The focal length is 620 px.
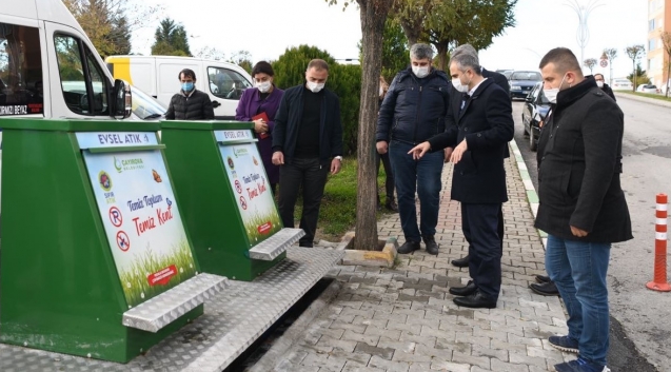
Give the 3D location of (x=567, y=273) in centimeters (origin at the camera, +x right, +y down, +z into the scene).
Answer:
(155, 58, 411)

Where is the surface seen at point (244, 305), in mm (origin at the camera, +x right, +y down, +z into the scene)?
(-615, 808, 4172)

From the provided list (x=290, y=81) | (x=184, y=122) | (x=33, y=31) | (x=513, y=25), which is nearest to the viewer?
(x=184, y=122)

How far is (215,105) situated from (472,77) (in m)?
9.51

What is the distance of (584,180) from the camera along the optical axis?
3573 mm

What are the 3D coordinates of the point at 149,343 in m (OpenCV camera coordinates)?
(-1.03, 0.86, 3.38)

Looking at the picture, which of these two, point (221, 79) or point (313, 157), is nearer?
point (313, 157)

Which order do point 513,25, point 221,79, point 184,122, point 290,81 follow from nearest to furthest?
1. point 184,122
2. point 290,81
3. point 221,79
4. point 513,25

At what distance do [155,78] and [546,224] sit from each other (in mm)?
12103

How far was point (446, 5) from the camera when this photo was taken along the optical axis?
15.7 m

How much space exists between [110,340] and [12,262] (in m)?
0.71

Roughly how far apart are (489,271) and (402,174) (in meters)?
1.78

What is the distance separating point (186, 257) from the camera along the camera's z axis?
3771mm

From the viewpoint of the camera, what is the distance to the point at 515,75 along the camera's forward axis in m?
34.5

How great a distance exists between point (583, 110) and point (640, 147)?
14736mm

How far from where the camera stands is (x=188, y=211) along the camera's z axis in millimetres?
4671

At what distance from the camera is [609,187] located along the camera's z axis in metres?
3.63

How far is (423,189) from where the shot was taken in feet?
20.8

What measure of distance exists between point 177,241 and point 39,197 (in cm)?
83

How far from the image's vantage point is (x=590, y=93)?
3677 mm

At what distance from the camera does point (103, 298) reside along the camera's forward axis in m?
3.15

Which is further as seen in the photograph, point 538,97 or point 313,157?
point 538,97

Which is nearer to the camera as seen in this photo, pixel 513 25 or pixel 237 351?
pixel 237 351
